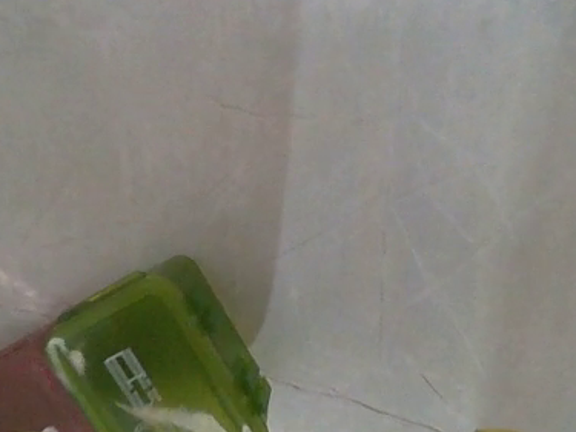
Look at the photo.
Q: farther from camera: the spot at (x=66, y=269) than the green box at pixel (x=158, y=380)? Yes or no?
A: Yes
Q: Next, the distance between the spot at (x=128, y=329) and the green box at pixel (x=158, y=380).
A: Around 0.4 inches.
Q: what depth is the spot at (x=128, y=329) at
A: Looks like 4.1 inches.
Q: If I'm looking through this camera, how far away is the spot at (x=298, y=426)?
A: Roughly 5.2 inches from the viewpoint.
